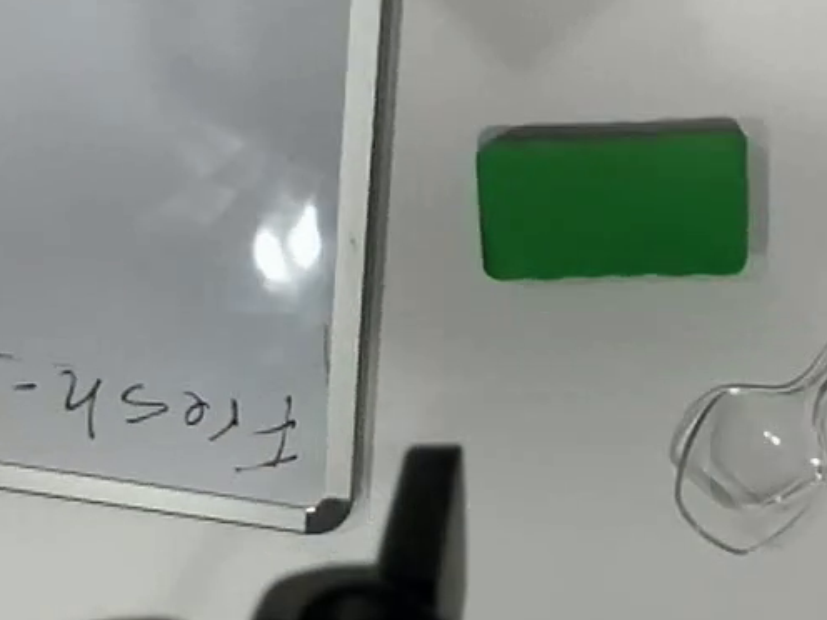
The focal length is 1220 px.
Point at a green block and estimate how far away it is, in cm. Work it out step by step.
Pixel: (606, 199)
Endpoints: (480, 205), (748, 196)
Span in the image = sqrt((748 - 480)^2 + (205 - 196)^2) = 268 px
Actual span ≈ 10.3 cm
Depth = focal length * actual span / span in the image = 1220 * 10.3 / 268 = 46.9 cm
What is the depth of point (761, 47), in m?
0.462
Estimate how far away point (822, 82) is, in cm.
46.4
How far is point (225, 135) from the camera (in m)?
0.491
